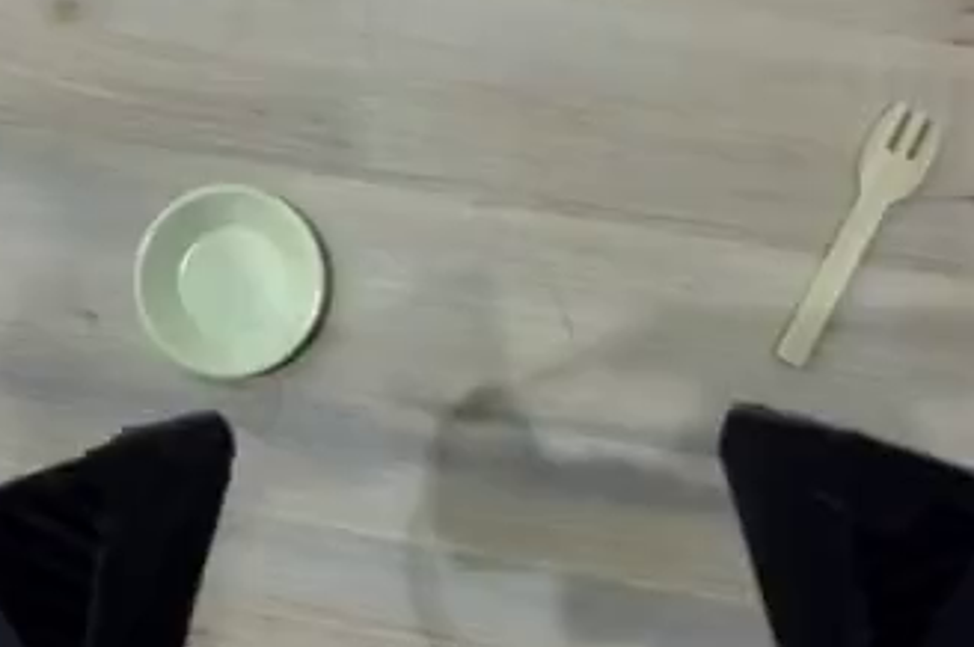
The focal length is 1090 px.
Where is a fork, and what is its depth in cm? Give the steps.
Position in the image: (907, 138)
Opposite edges: (793, 362), (919, 110)
Size in pixels = √((919 − 793)² + (362 − 110)²) = 282 px
True size ≈ 11.2 cm
Depth = focal length × true size / size in pixels = 1090 × 11.2 / 282 = 43.3 cm
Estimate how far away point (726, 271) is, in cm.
43.9
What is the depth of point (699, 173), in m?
0.440
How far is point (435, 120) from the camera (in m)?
0.449
